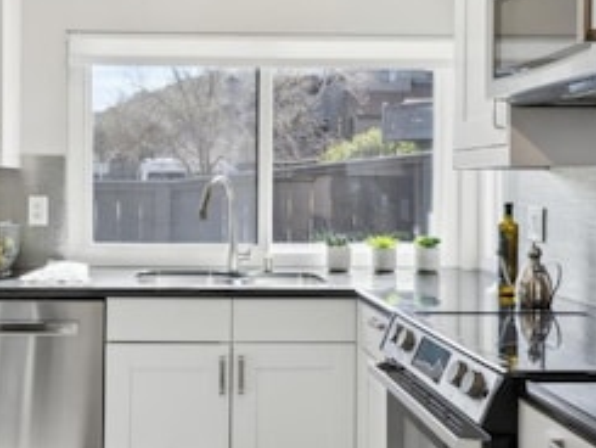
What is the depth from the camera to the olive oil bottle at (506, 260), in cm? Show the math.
Edge pixels: (508, 201), (508, 306)
Actual size parallel to the image plane ≈ 35.0 cm
Apparent size = 306 - 201 = 105 px
Focal length ≈ 840 px
Distance from the camera = focal length × actual size / apparent size = 840 × 35.0 / 105 = 280.0 cm
